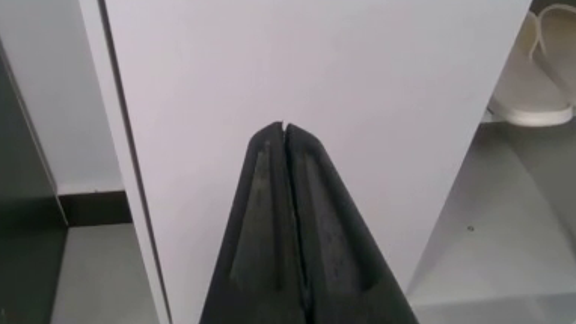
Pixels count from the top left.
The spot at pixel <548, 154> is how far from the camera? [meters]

~0.596 meters

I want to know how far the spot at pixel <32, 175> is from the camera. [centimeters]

~56.0 centimeters

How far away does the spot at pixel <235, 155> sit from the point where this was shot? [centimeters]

~31.4 centimeters

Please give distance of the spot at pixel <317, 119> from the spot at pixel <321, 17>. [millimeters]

~69 millimeters

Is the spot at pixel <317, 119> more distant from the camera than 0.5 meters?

No

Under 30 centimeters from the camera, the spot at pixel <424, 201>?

No

